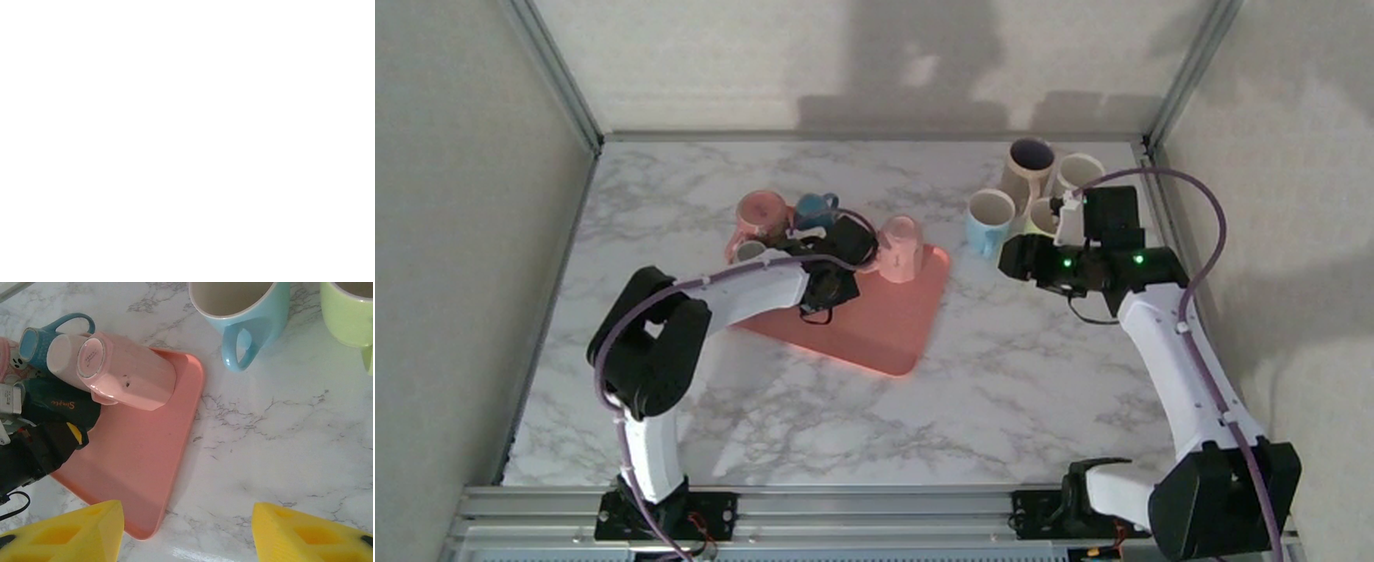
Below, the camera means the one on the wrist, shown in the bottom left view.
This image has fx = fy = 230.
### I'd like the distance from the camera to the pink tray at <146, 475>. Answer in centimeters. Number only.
33.6

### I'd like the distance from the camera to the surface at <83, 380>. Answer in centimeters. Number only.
25.4

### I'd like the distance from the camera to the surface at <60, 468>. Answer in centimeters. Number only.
43.5

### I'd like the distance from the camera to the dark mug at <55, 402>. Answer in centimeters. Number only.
33.6

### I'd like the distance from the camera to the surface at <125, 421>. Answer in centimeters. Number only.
36.7

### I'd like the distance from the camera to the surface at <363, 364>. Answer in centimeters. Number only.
22.3

